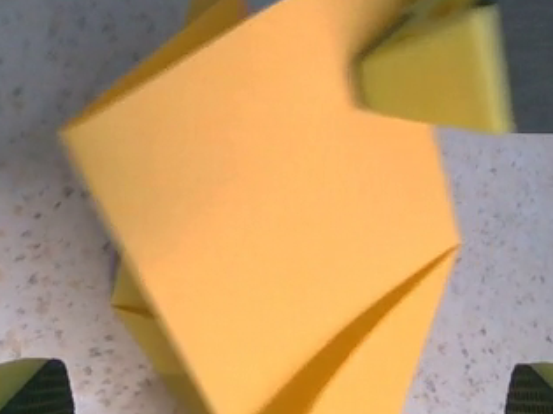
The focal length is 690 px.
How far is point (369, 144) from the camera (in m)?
0.19
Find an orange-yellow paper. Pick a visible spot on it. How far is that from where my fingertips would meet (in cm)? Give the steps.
Where the fingertips would meet: pixel (288, 395), depth ≈ 9.3 cm
Orange-yellow paper: pixel (281, 216), depth ≈ 17.8 cm
Ahead = object depth - fingertip depth = 17.8 - 9.3 = 8.5 cm
Right of the fingertips ≈ -0.1 cm
Down from the fingertips ≈ -1.6 cm
Distance = √(ahead² + right² + down²) = √(8.5² + (-0.1)² + (-1.6)²) = 8.6 cm
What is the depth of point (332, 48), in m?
0.18
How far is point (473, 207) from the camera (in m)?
0.33
